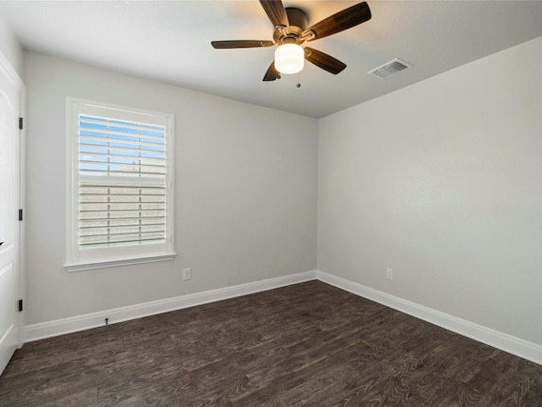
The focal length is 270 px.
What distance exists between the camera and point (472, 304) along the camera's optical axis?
8.48 ft

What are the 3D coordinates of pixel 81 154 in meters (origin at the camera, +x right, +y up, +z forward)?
(-1.86, 0.48, 2.63)

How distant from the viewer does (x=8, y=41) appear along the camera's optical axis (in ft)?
6.64

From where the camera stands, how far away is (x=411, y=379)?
77.7 inches

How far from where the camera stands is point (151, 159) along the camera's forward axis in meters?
2.99

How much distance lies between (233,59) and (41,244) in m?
2.48

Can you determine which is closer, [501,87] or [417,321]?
[501,87]

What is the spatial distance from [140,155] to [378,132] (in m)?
2.89

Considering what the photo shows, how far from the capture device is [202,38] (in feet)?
7.22

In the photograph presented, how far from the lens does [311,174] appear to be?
4.32 meters

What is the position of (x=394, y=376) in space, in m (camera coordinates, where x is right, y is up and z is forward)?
(0.94, -1.30, 2.01)

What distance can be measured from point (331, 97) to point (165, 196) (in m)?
2.39

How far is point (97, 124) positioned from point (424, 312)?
157 inches

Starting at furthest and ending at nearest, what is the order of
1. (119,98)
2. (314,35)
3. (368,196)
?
(368,196) > (119,98) > (314,35)

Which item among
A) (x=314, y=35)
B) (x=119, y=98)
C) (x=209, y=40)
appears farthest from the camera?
(x=119, y=98)

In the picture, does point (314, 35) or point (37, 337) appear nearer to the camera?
point (314, 35)

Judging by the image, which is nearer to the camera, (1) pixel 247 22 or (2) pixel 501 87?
(1) pixel 247 22

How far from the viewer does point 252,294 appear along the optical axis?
368cm

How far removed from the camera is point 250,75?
111 inches

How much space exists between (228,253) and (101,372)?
179 centimetres

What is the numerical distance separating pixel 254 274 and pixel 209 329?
3.84 ft

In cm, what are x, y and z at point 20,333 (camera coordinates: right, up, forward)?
(-219, -114, 235)

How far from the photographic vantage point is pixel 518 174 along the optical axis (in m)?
2.31
